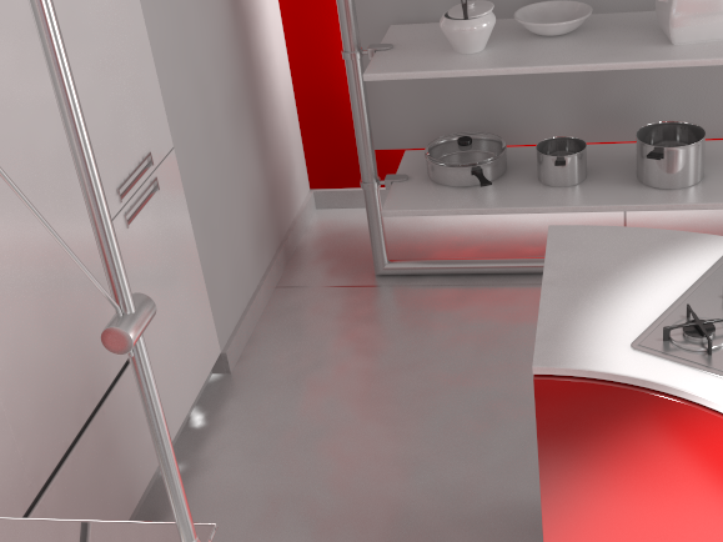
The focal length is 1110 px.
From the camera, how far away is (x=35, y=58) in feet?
8.88

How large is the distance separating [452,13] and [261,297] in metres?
1.30

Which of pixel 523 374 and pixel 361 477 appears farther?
pixel 523 374

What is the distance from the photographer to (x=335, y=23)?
4.56m

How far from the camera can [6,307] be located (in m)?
2.57

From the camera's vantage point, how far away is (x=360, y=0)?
4.18 metres

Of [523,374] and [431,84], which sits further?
[431,84]

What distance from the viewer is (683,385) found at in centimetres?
206

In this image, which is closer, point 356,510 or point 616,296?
point 616,296

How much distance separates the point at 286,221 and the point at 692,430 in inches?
109

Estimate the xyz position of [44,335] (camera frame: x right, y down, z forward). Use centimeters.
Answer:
(-77, 16, 273)

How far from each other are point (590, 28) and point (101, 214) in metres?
3.44

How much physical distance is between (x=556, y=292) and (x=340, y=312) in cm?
184

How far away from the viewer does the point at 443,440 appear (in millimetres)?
3429

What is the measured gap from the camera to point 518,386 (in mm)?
3623

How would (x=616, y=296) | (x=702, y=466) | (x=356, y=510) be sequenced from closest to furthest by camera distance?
(x=702, y=466), (x=616, y=296), (x=356, y=510)

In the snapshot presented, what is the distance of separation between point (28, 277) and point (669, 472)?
1529 mm

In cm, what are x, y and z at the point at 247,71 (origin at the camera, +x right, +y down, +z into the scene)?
(-42, -75, 419)

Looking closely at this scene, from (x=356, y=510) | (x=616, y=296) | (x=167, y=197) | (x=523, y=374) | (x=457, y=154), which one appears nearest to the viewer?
(x=616, y=296)

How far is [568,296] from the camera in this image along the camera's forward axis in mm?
2396

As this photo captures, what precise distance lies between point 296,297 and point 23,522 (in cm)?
352

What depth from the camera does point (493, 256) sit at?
441 centimetres

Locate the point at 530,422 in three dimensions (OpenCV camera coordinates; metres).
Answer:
(0.53, 0.48, 3.45)
